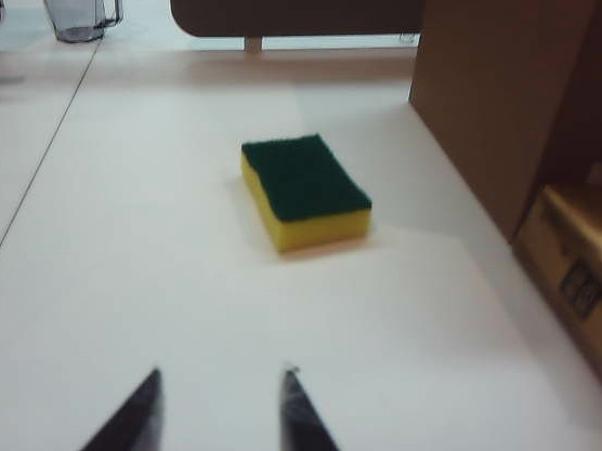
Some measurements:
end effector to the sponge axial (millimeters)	243
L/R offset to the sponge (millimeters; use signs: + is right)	32
